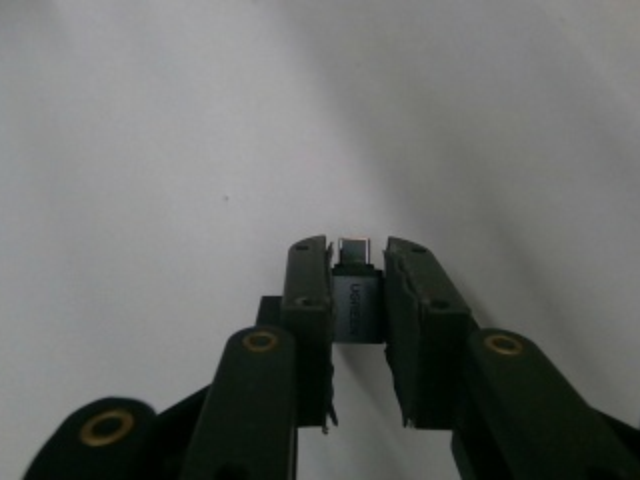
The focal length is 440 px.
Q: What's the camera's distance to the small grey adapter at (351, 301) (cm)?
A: About 9.1 centimetres
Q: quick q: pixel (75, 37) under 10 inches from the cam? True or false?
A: True
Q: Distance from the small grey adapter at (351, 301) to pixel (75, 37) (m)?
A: About 0.141 metres
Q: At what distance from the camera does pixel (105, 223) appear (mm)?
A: About 135 millimetres
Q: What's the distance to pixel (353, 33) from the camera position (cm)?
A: About 14.8 centimetres
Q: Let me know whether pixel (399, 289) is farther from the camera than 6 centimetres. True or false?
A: True
